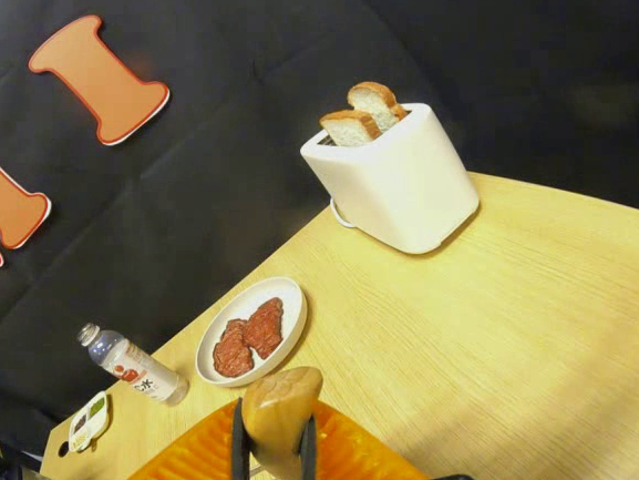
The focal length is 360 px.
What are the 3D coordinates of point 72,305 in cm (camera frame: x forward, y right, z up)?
(59.8, -51.1, -15.8)

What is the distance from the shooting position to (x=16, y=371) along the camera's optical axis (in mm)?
575

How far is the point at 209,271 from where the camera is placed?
69.0 cm

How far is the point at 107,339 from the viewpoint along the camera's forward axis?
0.411 m

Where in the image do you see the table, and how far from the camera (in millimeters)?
(553,337), 240 millimeters

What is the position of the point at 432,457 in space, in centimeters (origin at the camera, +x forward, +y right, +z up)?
(22.1, 9.7, -19.1)

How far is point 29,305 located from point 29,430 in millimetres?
591

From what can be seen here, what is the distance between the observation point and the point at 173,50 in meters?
0.523

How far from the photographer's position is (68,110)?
1.590ft

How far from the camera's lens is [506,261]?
1.099ft

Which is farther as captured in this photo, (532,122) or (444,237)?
(532,122)

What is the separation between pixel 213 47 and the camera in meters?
0.547

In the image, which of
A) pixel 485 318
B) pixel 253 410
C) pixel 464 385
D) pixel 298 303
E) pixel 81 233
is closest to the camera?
pixel 253 410

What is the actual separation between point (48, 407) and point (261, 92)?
103.2cm

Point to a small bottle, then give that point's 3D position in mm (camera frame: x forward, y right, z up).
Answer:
[132, 367], at (419, -258, -207)

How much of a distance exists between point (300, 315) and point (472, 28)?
0.638 m

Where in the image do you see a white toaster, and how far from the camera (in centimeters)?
[392,175], 34.3 centimeters

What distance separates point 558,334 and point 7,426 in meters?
1.335

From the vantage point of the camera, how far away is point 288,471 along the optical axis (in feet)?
0.367

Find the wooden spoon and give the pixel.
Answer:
(281, 404)

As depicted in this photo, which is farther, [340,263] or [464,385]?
[340,263]
